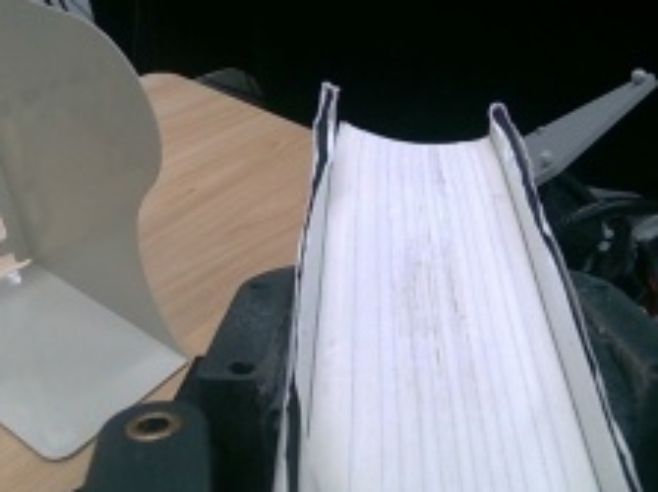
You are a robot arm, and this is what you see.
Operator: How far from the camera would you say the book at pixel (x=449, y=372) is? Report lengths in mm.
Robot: 89 mm
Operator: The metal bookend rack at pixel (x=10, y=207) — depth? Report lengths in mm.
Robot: 378 mm
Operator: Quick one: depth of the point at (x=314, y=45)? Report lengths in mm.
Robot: 1443 mm
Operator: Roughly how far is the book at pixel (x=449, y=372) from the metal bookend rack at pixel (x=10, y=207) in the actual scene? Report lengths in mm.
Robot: 355 mm
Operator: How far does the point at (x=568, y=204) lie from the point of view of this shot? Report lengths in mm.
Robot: 275 mm
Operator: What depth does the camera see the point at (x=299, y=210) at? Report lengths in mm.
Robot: 478 mm
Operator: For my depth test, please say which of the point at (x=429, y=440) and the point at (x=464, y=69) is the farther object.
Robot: The point at (x=464, y=69)
